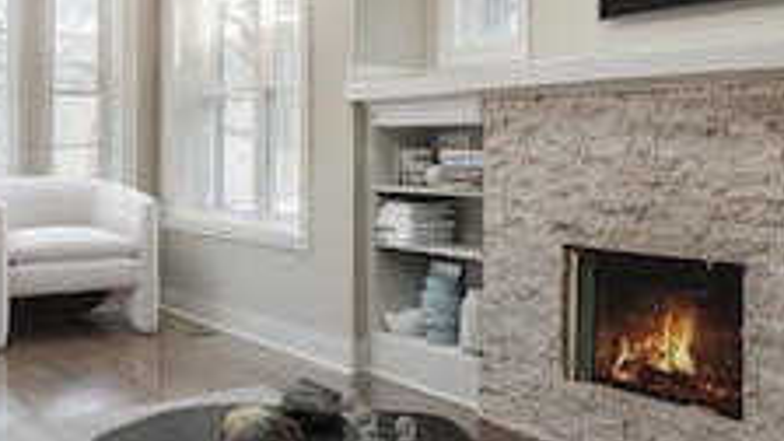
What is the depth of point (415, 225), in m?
4.418
